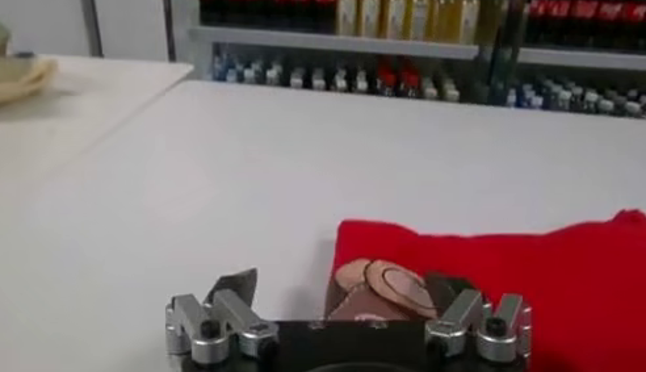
Question: I'd like to know how much farther point 548,3 is than point 209,195 from where the camera is. Report lengths in mm. Number only.
Answer: 901

Question: I'd like to know which is nearer the camera: point 197,167 or point 251,38.
Answer: point 197,167

Question: I'd like to know which is nearer the camera: point 149,341 or point 462,213.
Answer: point 149,341

Question: Point 70,320 — depth in mm? Number only.
Answer: 235

Question: From point 209,195, how far is point 251,38 in mm? Number only.
Answer: 1072

Question: I want to know how far point 548,3 is from point 149,341. Report lengths in mm. Number only.
Answer: 1410

Question: Not the pixel distance, the real one: how far is point 197,167 from point 70,320 in mm? Number only.
Answer: 182

